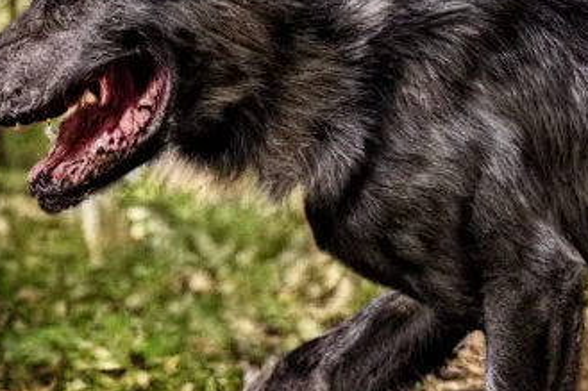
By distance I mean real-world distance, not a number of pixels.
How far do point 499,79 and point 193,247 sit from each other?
5017mm

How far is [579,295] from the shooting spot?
4295mm

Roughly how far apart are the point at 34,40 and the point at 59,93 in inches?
7.6

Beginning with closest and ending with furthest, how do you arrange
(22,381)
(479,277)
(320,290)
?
(479,277), (22,381), (320,290)

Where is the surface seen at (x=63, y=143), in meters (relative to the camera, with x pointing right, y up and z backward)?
(-0.70, 0.16, -4.62)

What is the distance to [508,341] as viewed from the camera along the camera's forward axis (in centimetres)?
428

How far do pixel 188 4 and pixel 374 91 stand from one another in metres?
0.62

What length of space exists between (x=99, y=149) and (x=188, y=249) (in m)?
4.67

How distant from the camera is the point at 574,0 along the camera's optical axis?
4.49 metres

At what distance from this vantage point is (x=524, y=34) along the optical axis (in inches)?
176

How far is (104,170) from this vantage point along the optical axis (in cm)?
449

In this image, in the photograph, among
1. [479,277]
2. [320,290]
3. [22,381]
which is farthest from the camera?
[320,290]

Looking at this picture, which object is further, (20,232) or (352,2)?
(20,232)

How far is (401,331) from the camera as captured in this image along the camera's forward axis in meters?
4.83

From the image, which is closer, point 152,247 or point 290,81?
point 290,81

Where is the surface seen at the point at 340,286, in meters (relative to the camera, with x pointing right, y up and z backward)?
(0.25, -0.49, -8.03)

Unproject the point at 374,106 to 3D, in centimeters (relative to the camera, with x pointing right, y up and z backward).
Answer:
(24, 27, -447)

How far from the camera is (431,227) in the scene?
4262mm

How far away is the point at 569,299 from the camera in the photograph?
14.0 ft

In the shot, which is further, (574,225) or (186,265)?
(186,265)

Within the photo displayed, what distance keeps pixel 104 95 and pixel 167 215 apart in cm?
501

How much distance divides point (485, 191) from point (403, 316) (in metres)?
0.72

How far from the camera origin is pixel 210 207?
10.0m
